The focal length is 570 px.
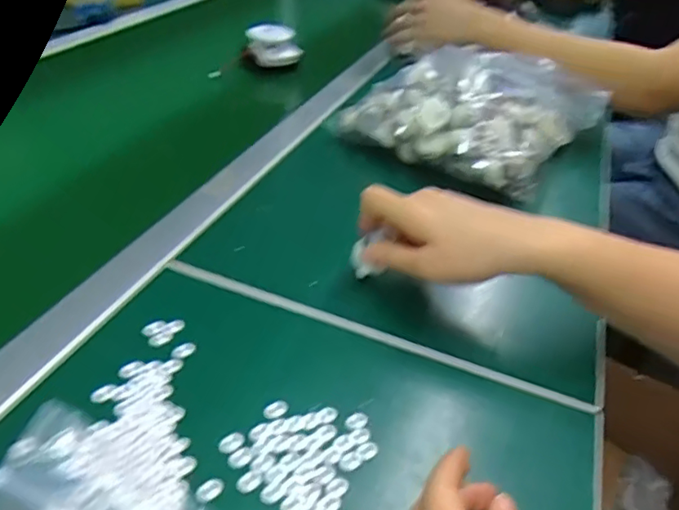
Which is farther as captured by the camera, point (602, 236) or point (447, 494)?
point (602, 236)

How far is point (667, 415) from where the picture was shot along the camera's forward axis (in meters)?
0.935

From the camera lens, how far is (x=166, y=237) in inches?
20.72

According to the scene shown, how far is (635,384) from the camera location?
3.034 feet

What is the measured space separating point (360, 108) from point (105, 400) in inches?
16.85

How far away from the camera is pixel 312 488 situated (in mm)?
324

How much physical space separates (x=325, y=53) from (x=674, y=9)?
1.035 meters

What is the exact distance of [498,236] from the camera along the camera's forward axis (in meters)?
0.389

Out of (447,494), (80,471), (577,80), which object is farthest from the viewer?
(577,80)

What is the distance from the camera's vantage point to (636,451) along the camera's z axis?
1013 mm

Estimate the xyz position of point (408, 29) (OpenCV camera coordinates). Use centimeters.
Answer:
(10.4, -33.9, 85.3)

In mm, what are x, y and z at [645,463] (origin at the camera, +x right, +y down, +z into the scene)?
(548, 374, 1015)

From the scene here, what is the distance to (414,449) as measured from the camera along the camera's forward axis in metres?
0.353

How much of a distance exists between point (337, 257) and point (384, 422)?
13.71 inches

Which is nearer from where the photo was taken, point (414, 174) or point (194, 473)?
point (194, 473)

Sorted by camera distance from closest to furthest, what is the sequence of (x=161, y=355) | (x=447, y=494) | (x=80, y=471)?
(x=447, y=494) < (x=80, y=471) < (x=161, y=355)

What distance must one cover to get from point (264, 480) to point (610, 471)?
3.029 ft

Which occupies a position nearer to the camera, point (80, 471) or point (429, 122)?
point (80, 471)

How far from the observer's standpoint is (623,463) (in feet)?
3.384

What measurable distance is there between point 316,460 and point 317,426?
2.4 cm

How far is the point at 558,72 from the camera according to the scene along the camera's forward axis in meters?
0.676

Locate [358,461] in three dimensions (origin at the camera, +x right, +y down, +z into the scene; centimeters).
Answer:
(1.2, 12.4, 34.0)

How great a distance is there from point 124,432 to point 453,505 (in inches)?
7.66
